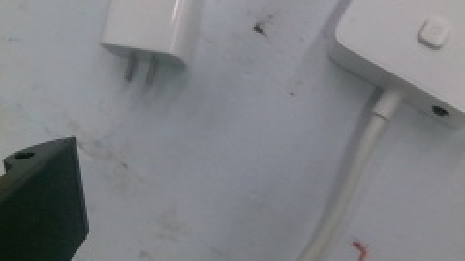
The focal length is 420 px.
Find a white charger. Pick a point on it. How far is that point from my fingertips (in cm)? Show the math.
Where the fingertips would meet: at (280, 176), depth ≈ 11.4 cm
White charger: at (152, 28), depth ≈ 22.3 cm
Forward = object depth - fingertip depth = 22.3 - 11.4 = 10.9 cm
Right of the fingertips ≈ -5.8 cm
Down from the fingertips ≈ -7.2 cm
Straight-line distance = √(forward² + right² + down²) = √(10.9² + (-5.8)² + (-7.2)²) = 14.3 cm
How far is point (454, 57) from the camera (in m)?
0.20
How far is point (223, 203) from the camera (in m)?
0.23
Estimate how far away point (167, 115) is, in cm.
24.3
